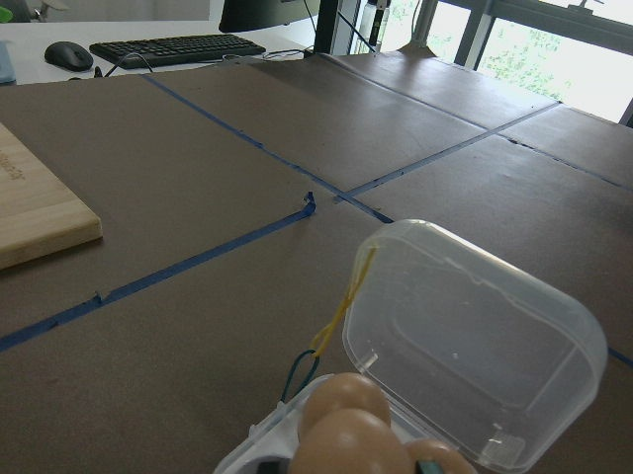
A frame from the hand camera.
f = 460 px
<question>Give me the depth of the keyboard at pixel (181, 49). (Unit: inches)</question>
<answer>The distance from the camera to the keyboard at pixel (181, 49) is 43.4 inches.</answer>
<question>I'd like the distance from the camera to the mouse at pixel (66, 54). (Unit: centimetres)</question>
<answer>In camera coordinates, the mouse at pixel (66, 54) has a depth of 90.5 centimetres.</answer>
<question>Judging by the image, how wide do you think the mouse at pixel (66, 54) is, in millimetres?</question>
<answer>The breadth of the mouse at pixel (66, 54) is about 91 millimetres.</answer>
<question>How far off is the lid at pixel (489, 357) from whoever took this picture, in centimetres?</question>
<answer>The range from the camera to the lid at pixel (489, 357) is 20.3 centimetres.</answer>
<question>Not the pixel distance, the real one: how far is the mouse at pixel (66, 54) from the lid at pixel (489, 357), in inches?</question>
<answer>A string stretched from the mouse at pixel (66, 54) to the lid at pixel (489, 357) would measure 39.2 inches.</answer>
